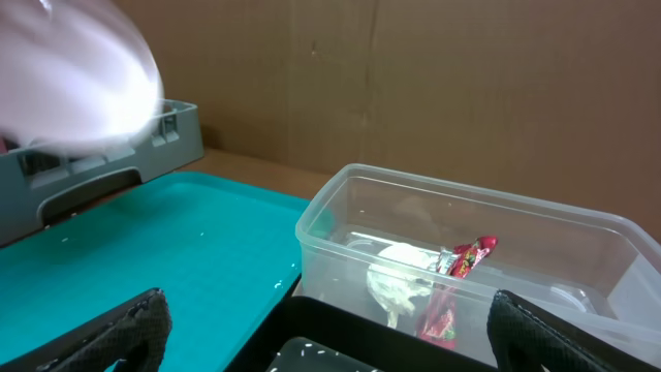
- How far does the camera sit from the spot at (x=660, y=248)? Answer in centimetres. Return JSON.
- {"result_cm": 30}
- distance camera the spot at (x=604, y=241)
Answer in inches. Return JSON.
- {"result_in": 14}
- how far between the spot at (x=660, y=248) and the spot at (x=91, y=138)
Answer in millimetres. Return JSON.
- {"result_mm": 547}
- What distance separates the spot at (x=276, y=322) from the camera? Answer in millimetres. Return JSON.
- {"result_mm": 287}
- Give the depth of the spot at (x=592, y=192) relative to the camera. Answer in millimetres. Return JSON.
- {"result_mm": 518}
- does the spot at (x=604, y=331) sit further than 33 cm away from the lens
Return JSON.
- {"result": false}
